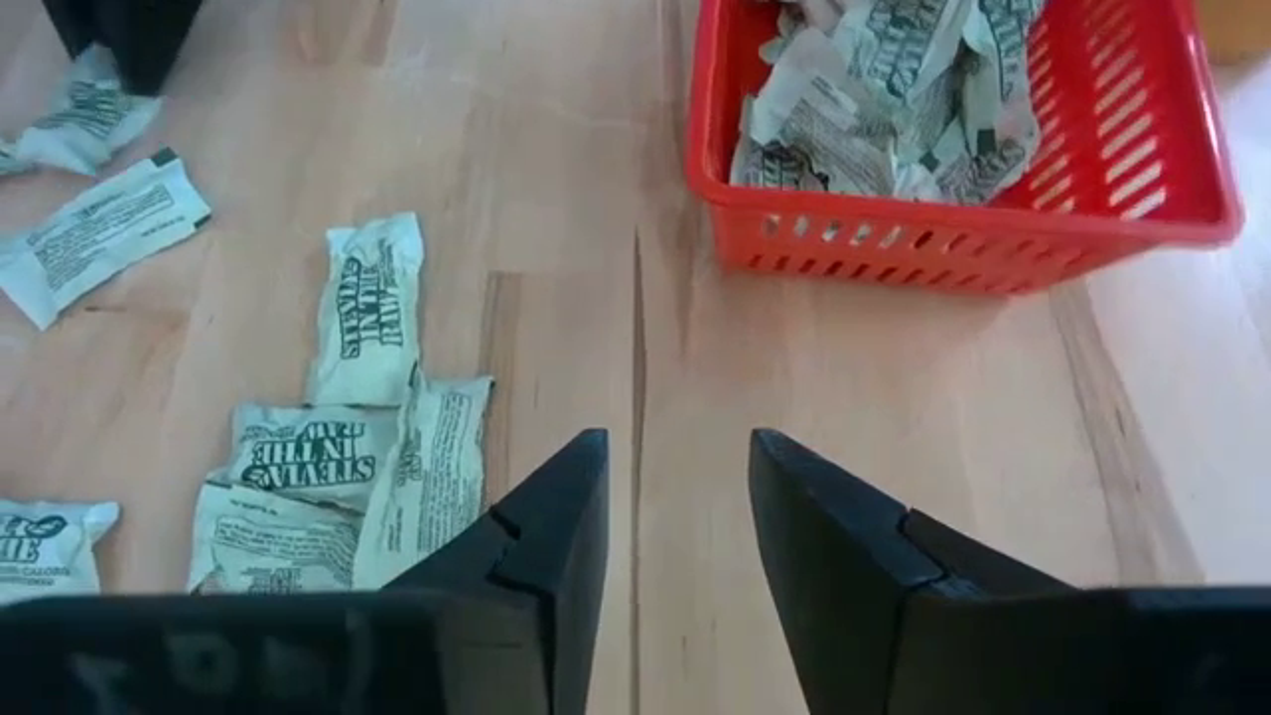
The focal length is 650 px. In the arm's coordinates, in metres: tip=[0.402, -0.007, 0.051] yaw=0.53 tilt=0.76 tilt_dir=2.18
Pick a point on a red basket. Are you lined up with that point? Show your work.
Red basket: pixel (1123, 191)
Where the gripper would land if it went straight down: (688, 520)
Gap right in the picture ≈ 0.108 m
Gap up in the picture ≈ 0.074 m
Picture right, in the arm's axes = (cos(yaw), sin(yaw)) = (cos(0.53), sin(0.53)) = (0.863, 0.506)
Picture up, in the arm's axes = (-sin(yaw), cos(yaw)) = (-0.506, 0.863)
Move = gap right × picture right + gap up × picture up = 0.108 × (0.863, 0.506) + 0.074 × (-0.506, 0.863) = (0.056, 0.119) m
Goal = tip + move = (0.402, -0.007) + (0.056, 0.119) = (0.458, 0.112) m
Length of the move = √(0.056² + 0.119²) = 0.132 m
Lined up (within 0.02 m)? 0.132 ≥ 0.02, so no
